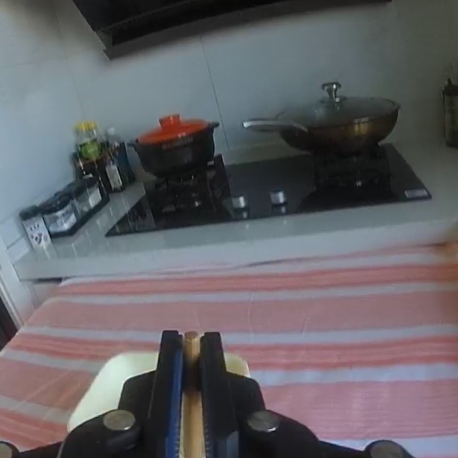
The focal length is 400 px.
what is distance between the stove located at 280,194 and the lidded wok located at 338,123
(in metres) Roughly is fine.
0.20 m

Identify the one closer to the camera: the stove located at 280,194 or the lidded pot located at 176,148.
the stove

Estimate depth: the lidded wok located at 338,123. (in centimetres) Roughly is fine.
77 cm

